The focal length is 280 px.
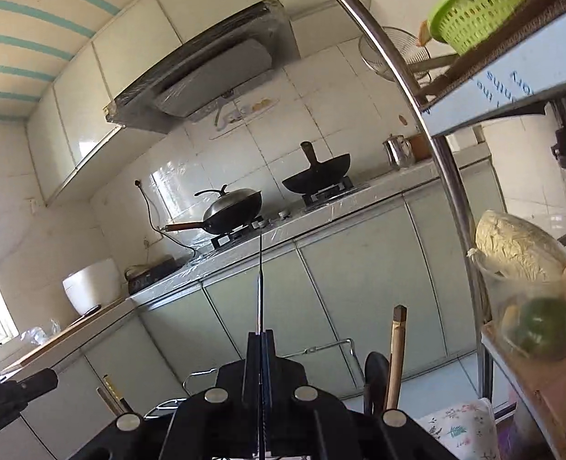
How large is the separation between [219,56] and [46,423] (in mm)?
1526

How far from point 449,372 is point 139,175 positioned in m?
1.96

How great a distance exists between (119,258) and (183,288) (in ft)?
3.34

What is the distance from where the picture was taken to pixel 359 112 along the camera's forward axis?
4.426 feet

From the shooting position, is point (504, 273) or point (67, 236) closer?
point (504, 273)

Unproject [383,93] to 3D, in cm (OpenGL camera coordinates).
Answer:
(53.6, 73.3, -130.7)

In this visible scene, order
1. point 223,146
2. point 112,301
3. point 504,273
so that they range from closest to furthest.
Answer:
point 504,273 → point 112,301 → point 223,146

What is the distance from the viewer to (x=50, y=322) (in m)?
1.01

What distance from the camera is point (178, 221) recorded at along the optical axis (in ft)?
5.28

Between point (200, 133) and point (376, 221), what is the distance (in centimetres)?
111.9

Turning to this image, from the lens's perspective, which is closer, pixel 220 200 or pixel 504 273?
pixel 504 273

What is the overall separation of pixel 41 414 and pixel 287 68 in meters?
1.85

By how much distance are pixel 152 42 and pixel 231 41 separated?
1.382 ft

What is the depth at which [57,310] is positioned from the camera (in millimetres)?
1137

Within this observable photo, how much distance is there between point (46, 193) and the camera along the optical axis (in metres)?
1.31

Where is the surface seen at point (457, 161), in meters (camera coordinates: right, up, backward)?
(0.576, 0.245, -0.792)

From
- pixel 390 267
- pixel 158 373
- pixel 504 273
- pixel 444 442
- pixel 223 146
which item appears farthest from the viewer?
pixel 223 146

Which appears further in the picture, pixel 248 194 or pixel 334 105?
pixel 334 105

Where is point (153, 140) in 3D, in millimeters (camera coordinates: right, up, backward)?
(-751, 555, -1505)

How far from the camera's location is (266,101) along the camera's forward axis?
142.3 centimetres

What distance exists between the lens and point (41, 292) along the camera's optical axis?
3.563ft

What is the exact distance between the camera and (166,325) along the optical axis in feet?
3.56

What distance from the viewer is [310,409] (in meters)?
0.07
